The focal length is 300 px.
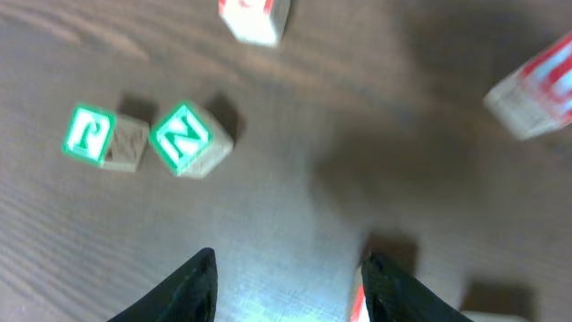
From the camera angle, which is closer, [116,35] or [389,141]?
[389,141]

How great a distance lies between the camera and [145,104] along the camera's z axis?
0.197 meters

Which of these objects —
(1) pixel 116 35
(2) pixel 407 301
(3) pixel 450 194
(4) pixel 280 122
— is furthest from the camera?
(1) pixel 116 35

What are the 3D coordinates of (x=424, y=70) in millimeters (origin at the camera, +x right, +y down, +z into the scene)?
(78, -51, 165)

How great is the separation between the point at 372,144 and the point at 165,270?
14.7 centimetres

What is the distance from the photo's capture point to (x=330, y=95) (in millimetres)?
174

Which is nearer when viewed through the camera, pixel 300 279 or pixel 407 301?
pixel 407 301

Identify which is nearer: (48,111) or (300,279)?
(300,279)

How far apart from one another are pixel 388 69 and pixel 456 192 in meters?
0.078

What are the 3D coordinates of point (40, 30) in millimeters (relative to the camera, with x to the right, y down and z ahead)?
(-186, -99, 222)

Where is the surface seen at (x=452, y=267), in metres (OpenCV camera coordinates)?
(0.087, 0.055, 0.151)

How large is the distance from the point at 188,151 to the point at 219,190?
3.6 centimetres

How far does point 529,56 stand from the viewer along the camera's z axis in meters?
0.155

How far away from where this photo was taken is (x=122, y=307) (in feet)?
0.607

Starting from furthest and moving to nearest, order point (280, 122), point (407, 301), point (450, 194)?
point (280, 122), point (450, 194), point (407, 301)

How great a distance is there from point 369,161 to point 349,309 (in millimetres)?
82

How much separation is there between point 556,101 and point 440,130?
48mm

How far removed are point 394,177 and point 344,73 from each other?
2.63 inches

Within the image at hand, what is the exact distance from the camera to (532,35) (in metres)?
0.156

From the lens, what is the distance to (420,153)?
0.160 metres

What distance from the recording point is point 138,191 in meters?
0.192

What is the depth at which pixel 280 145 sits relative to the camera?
17.6 cm

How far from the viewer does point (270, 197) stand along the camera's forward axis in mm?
174
